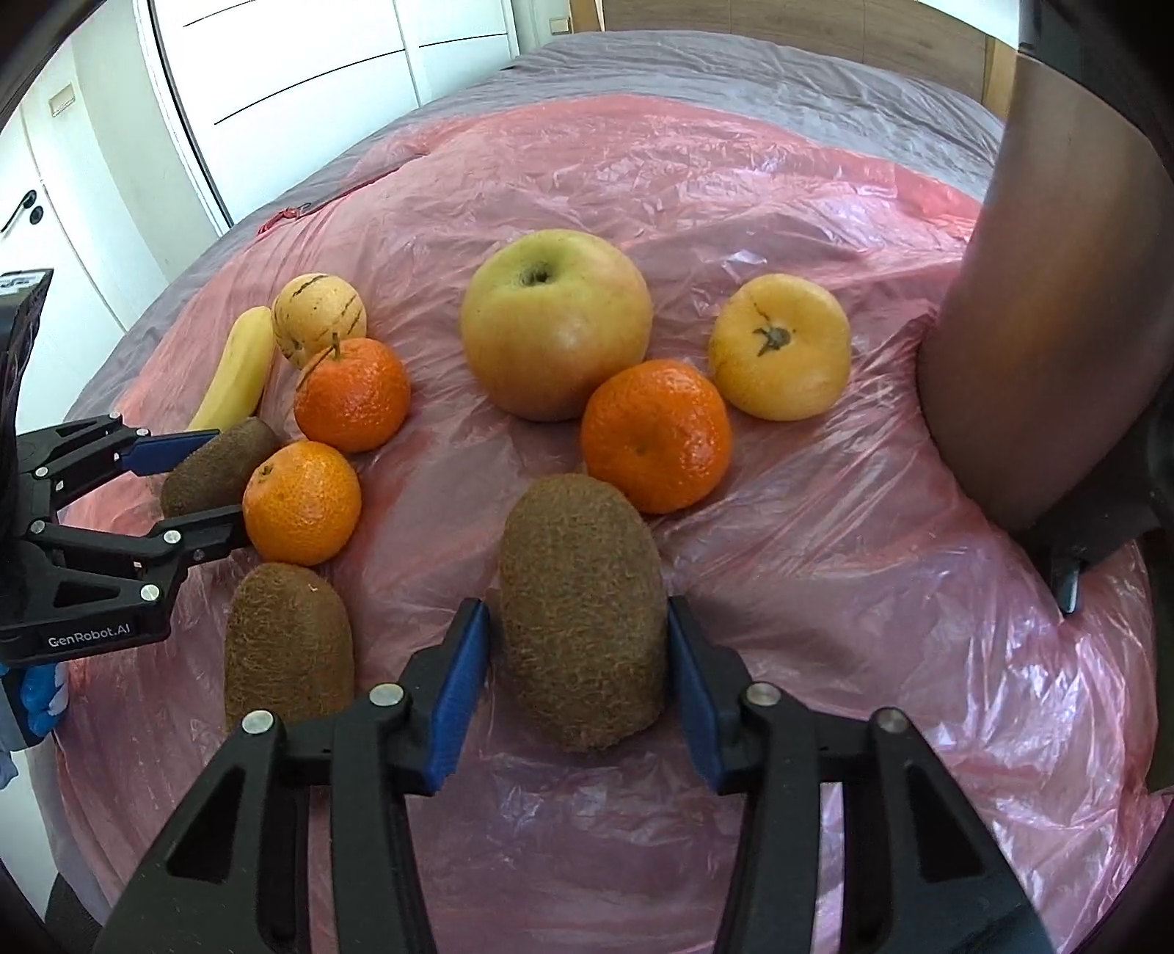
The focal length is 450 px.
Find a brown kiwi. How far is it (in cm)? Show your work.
Location: (585, 607)
Edge pixels: (502, 617), (665, 607)
Apparent size = √((665 - 502)² + (617 - 607)²) = 163 px
Real size ≈ 3.9 cm
Distance from the camera = focal length × real size / apparent size = 450 × 3.9 / 163 = 10.8 cm
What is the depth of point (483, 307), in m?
0.133
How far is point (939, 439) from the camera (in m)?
0.137
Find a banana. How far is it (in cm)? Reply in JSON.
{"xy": [242, 372], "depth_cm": 18.6}
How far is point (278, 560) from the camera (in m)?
0.125
